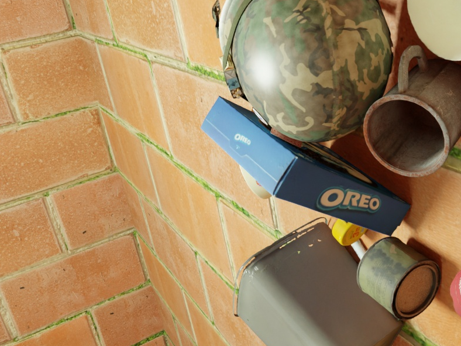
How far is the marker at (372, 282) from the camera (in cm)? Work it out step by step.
Opposite edges: (352, 243), (394, 315)
Actual size across the line of sight ≈ 13.2 cm
Apparent size = √((394 − 352)² + (315 − 243)²) = 83 px
Focal length ≈ 540 px
Depth = focal length × actual size ÷ apparent size = 540 × 13.2 ÷ 83 = 85.9 cm
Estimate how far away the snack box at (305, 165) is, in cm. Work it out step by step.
Opposite edges: (201, 124), (402, 221)
Actual size across the line of sight ≈ 30.1 cm
Apparent size = √((402 − 201)² + (221 − 124)²) = 223 px
Depth = focal length × actual size ÷ apparent size = 540 × 30.1 ÷ 223 = 72.9 cm
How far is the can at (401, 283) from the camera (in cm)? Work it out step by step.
Opposite edges: (351, 244), (433, 298)
Actual size across the line of sight ≈ 13.4 cm
Apparent size = √((433 − 351)² + (298 − 244)²) = 98 px
Depth = focal length × actual size ÷ apparent size = 540 × 13.4 ÷ 98 = 73.8 cm
